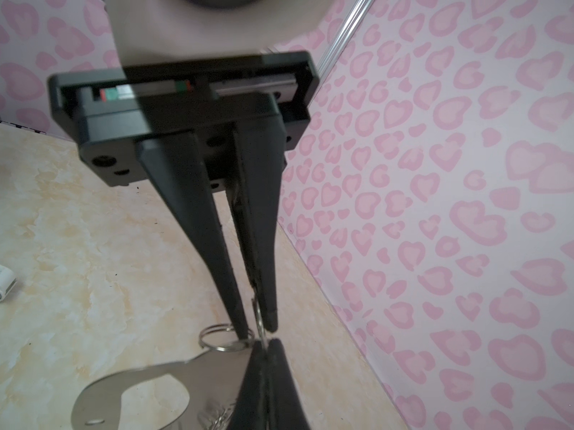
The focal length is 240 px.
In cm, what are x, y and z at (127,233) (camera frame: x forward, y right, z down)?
(43.4, -30.5, 3.3)

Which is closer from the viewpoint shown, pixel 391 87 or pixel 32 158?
pixel 32 158

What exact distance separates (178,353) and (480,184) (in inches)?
25.16

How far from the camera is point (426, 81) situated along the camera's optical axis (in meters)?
0.63

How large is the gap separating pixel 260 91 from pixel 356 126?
69.7cm

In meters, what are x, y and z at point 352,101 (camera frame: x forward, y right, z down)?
(0.753, 0.195, -0.323)

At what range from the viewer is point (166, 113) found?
81 millimetres

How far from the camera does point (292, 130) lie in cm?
12.6

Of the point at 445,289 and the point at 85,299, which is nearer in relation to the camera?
the point at 85,299

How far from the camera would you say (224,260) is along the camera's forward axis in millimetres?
89

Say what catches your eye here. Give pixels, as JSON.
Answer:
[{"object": "thin wire ring", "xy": [258, 313]}, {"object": "flat keyring", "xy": [98, 402]}]

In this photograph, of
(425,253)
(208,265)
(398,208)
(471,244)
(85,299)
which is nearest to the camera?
(208,265)

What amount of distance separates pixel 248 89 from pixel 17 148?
59.5 centimetres

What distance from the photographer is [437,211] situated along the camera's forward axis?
0.58 m

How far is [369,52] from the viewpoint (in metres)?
0.74

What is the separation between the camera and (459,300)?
52.7 cm

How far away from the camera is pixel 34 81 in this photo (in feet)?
1.58

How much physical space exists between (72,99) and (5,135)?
1.952 ft
